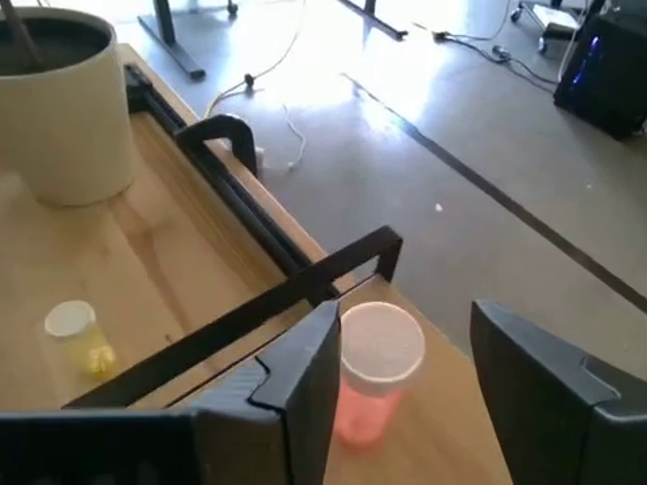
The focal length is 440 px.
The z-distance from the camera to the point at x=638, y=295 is 146.5 cm.
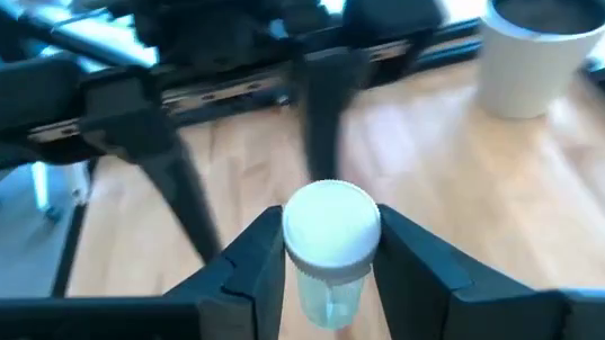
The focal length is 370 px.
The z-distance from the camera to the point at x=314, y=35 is 15.2 cm.
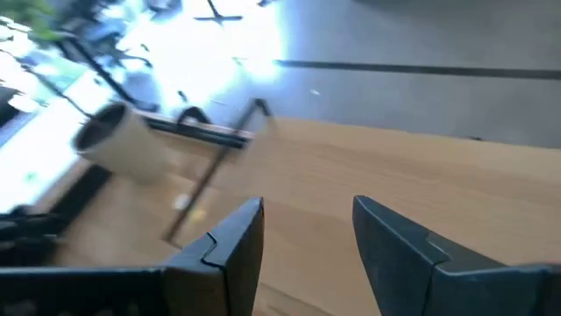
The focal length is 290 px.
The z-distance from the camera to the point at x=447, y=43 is 180.0 cm.
